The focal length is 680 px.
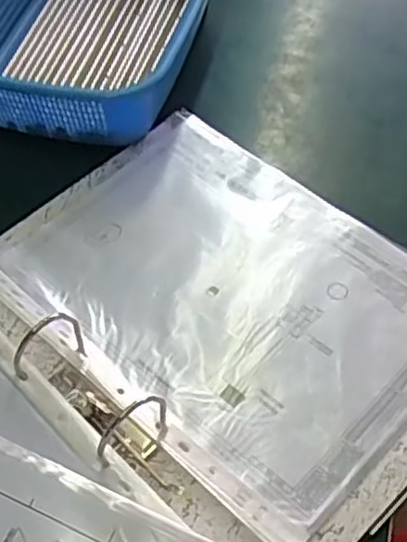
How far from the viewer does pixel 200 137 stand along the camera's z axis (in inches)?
23.32

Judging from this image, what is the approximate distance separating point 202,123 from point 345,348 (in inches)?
9.47

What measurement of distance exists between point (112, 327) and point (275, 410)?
0.423 ft

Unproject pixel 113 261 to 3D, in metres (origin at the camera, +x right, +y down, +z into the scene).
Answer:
(-0.068, -0.007, 0.516)

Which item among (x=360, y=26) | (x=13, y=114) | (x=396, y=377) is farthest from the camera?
(x=360, y=26)

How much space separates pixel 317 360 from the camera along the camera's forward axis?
464 mm

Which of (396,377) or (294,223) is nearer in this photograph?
(396,377)

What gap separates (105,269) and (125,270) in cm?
1.5

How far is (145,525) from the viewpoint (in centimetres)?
33.7

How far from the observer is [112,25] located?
2.253ft

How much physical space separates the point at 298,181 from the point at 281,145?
51mm

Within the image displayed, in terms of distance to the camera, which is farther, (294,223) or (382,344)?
(294,223)

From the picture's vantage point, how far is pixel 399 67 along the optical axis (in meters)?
0.67

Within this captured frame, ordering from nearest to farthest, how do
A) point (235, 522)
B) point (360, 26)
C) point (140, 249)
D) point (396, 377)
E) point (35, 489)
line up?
1. point (35, 489)
2. point (235, 522)
3. point (396, 377)
4. point (140, 249)
5. point (360, 26)

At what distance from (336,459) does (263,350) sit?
0.295ft

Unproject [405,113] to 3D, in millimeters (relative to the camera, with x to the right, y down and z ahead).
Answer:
(177, -136, 621)

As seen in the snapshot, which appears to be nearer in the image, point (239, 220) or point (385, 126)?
point (239, 220)

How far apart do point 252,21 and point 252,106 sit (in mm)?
134

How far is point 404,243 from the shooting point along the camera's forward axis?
20.45 inches

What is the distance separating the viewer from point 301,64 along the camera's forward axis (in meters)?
0.65

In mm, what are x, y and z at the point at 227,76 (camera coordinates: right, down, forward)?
(22, -177, 651)

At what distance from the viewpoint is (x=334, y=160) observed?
58.1 centimetres

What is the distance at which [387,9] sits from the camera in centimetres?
70.5
